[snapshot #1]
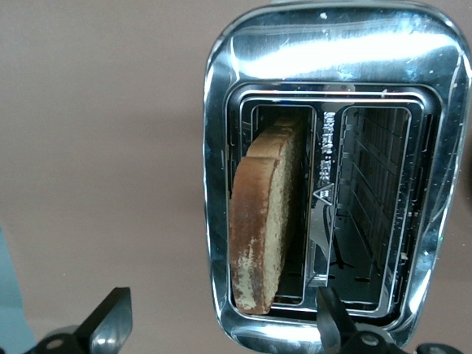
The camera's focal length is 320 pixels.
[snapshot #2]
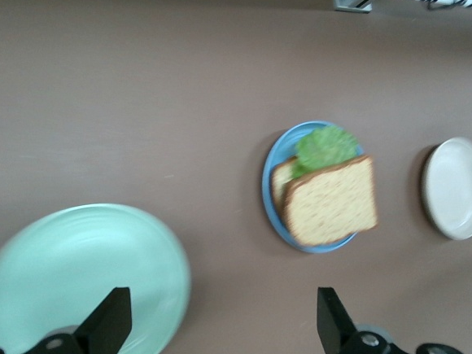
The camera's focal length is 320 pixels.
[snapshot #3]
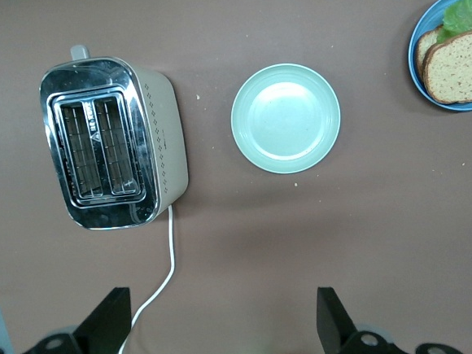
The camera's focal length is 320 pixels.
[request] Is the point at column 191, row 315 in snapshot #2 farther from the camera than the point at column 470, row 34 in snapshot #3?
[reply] No
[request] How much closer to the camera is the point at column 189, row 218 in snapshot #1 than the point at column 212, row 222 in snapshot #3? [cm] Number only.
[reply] 23.1
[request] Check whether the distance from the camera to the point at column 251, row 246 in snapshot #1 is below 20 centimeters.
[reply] Yes
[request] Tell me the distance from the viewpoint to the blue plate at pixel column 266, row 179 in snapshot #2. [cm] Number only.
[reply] 46.0
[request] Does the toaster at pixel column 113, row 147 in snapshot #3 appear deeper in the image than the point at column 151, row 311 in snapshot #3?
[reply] No
